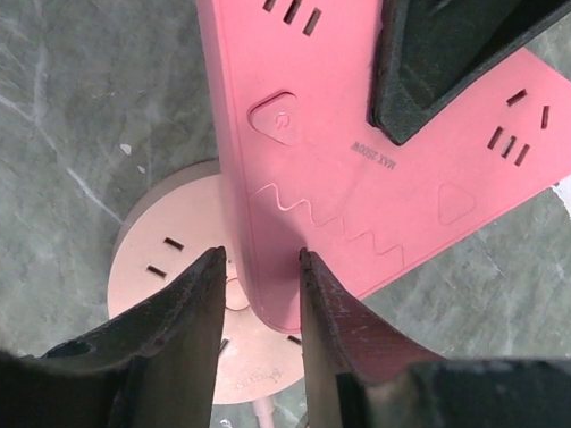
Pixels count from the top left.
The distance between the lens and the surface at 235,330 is 0.20 m.
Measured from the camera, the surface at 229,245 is 0.19 m away.
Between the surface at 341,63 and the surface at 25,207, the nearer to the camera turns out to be the surface at 341,63.
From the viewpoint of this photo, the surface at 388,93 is 0.14 m away.
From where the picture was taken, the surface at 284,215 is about 0.15 m away.
